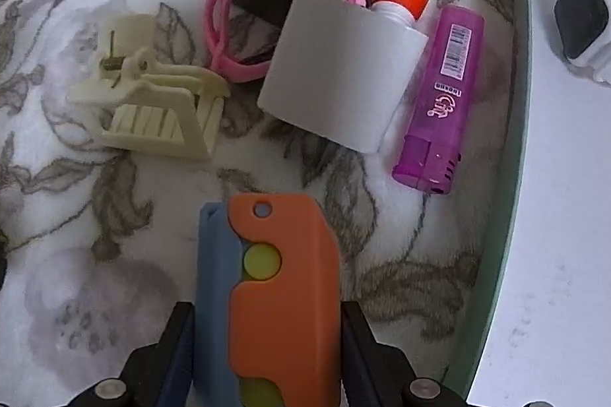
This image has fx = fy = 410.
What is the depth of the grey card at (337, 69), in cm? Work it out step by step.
True size ≈ 4.1 cm
Edge pixels: (277, 43), (402, 97)
Apparent size = √((402 − 277)² + (97 − 43)²) = 136 px
Distance = focal length × true size ÷ apparent size = 410 × 4.1 ÷ 136 = 12.4 cm
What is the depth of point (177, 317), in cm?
10.9
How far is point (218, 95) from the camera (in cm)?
15.0
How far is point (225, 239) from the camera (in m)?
0.115
